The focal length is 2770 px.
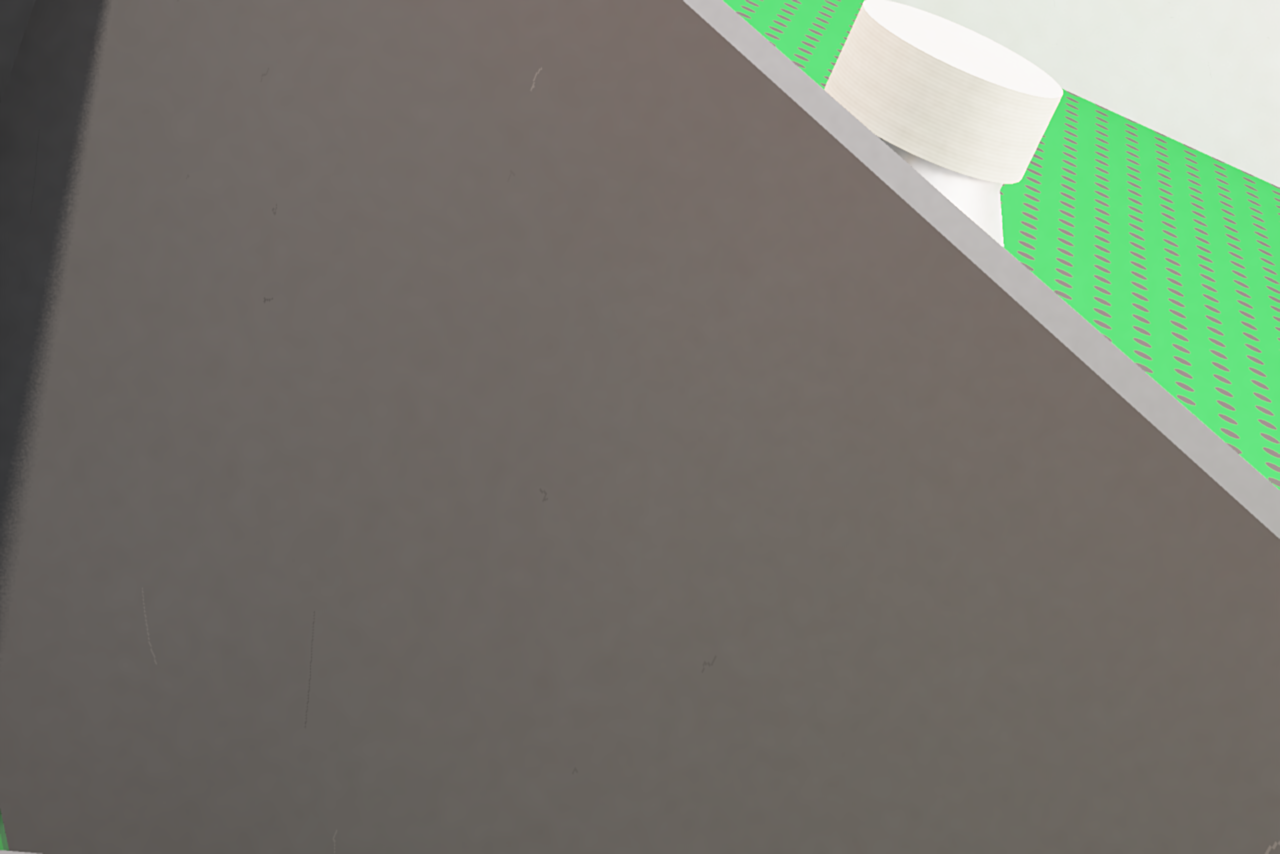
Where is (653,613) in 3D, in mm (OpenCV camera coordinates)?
(1, 15, 227)

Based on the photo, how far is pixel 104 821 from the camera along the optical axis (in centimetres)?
31.5

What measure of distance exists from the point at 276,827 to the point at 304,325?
2.08 inches

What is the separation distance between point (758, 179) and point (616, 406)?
2.5cm

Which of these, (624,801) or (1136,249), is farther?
(1136,249)

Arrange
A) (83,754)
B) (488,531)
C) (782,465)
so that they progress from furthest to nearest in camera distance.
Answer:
(83,754)
(488,531)
(782,465)

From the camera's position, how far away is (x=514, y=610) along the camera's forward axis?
0.808 ft

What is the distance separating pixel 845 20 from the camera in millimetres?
1155

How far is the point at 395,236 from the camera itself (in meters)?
0.278

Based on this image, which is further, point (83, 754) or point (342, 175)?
point (83, 754)

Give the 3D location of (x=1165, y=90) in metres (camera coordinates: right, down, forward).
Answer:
(0.229, -0.147, 1.207)

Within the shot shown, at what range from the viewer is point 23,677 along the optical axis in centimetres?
34.3

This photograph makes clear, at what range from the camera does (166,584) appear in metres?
0.311

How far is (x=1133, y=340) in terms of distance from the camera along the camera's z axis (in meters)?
0.882

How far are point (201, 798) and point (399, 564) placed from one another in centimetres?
4.6

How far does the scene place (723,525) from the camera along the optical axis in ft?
0.725

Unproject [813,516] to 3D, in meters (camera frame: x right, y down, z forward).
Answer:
(0.013, 0.007, 0.211)

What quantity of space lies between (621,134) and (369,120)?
0.051 metres

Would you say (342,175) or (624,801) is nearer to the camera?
(624,801)

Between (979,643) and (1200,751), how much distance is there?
2.3cm

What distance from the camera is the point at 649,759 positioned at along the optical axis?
0.737ft

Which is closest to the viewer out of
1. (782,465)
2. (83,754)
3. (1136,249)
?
(782,465)

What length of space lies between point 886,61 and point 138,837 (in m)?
0.144
